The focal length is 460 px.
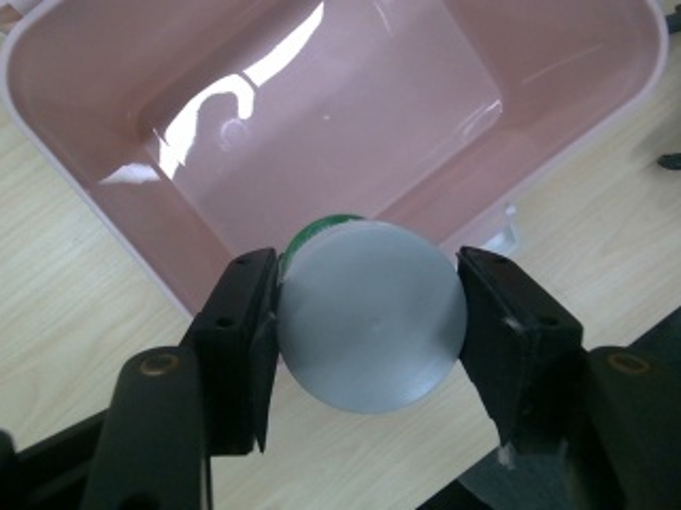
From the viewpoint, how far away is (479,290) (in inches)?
3.61

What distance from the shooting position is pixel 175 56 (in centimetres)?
26.9

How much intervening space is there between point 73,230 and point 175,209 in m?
0.078

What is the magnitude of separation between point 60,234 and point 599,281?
1.208 feet

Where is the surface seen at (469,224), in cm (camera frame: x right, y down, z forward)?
(5.2, -1.3, 18.9)

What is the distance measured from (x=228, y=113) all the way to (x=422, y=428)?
0.839 feet

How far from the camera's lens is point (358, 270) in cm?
9.4

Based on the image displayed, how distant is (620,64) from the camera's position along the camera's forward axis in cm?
20.6

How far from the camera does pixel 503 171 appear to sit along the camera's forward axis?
21.9 cm

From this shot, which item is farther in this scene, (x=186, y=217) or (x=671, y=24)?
(x=671, y=24)

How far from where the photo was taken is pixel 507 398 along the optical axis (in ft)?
0.265

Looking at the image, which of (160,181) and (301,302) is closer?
(301,302)

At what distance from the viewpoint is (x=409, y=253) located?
0.313 feet

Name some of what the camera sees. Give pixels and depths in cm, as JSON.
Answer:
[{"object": "container", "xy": [369, 315], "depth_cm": 9.4}]

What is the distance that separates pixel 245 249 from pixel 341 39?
14.5 cm

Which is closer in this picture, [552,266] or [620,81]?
[620,81]

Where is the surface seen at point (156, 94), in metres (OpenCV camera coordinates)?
(-0.112, -0.098, 0.276)

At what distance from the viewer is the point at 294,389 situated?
0.320 m
